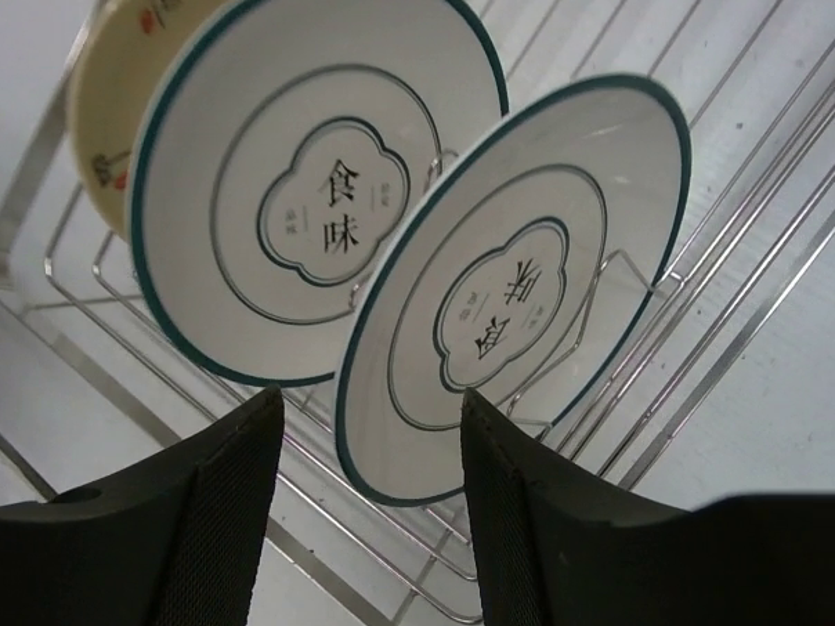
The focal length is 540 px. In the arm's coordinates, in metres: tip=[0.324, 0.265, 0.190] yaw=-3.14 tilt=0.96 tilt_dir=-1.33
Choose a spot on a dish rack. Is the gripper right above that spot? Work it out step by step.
Dish rack: pixel (747, 65)
Spot straight below the gripper: (421, 389)
Error right in the picture ~ 0.137 m
Error up in the picture ~ 0.158 m
Picture right, in the arm's axes = (cos(yaw), sin(yaw)) = (cos(-3.14), sin(-3.14)) = (-1.000, -0.002)
Picture up, in the arm's axes = (-sin(yaw), cos(yaw)) = (0.002, -1.000)
Move = error right * picture right + error up * picture up = 0.137 * (-1.000, -0.002) + 0.158 * (0.002, -1.000) = (-0.137, -0.158) m
Target = tip + move = (0.324, 0.265) + (-0.137, -0.158) = (0.187, 0.107) m
Distance to move = sqrt((-0.137)**2 + (-0.158)**2) = 0.209 m
Lined up (within 0.02 m)? 0.209 >= 0.02, so no
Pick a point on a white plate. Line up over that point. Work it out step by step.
White plate: pixel (477, 289)
Spot straight below the gripper: (421, 389)
Error right in the picture ~ 0.021 m
Error up in the picture ~ 0.036 m
Picture right, in the arm's axes = (cos(yaw), sin(yaw)) = (cos(-3.14), sin(-3.14)) = (-1.000, -0.002)
Picture up, in the arm's axes = (-sin(yaw), cos(yaw)) = (0.002, -1.000)
Move = error right * picture right + error up * picture up = 0.021 * (-1.000, -0.002) + 0.036 * (0.002, -1.000) = (-0.021, -0.036) m
Target = tip + move = (0.324, 0.265) + (-0.021, -0.036) = (0.303, 0.229) m
Distance to move = sqrt((-0.021)**2 + (-0.036)**2) = 0.042 m
Lined up already (within 0.02 m)? 0.042 >= 0.02, so no
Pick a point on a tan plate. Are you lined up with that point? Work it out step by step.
Tan plate: pixel (136, 38)
Spot straight below the gripper: (421, 389)
Error right in the picture ~ -0.105 m
Error up in the picture ~ 0.133 m
Picture right, in the arm's axes = (cos(yaw), sin(yaw)) = (cos(-3.14), sin(-3.14)) = (-1.000, -0.002)
Picture up, in the arm's axes = (-sin(yaw), cos(yaw)) = (0.002, -1.000)
Move = error right * picture right + error up * picture up = -0.105 * (-1.000, -0.002) + 0.133 * (0.002, -1.000) = (0.105, -0.133) m
Target = tip + move = (0.324, 0.265) + (0.105, -0.133) = (0.429, 0.132) m
Distance to move = sqrt(0.105**2 + (-0.133)**2) = 0.169 m
Lined up (within 0.02 m)? 0.169 >= 0.02, so no
